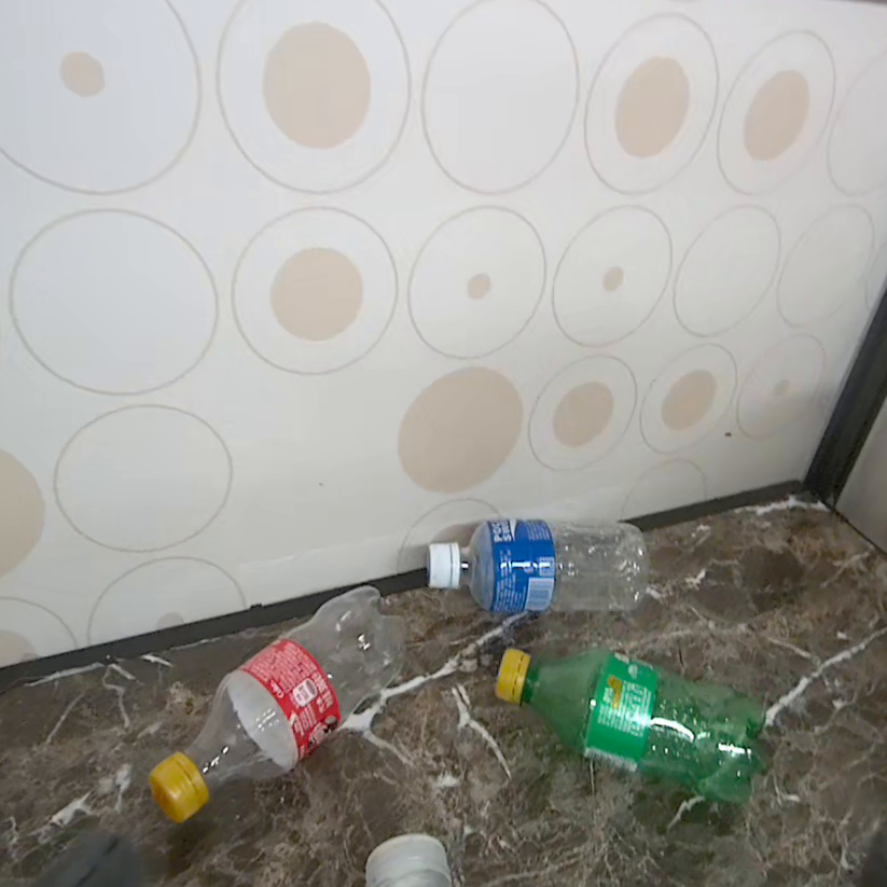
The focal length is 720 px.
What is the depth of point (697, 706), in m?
0.42
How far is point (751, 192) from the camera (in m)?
0.56
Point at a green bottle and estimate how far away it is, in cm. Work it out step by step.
Position in the image: (669, 726)
Opposite edges: (499, 671), (764, 759)
Size in pixels = sqrt((764 - 499)**2 + (759 - 671)**2) = 279 px
True size ~ 16.1 cm
Distance = focal length * true size / size in pixels = 720 * 16.1 / 279 = 41.5 cm
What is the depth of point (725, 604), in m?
0.59
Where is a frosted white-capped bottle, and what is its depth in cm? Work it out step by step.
Position in the image: (534, 565)
Opposite edges: (429, 565), (648, 565)
Size in pixels = 648 - 429 = 219 px
True size ~ 16.1 cm
Distance = focal length * true size / size in pixels = 720 * 16.1 / 219 = 52.9 cm
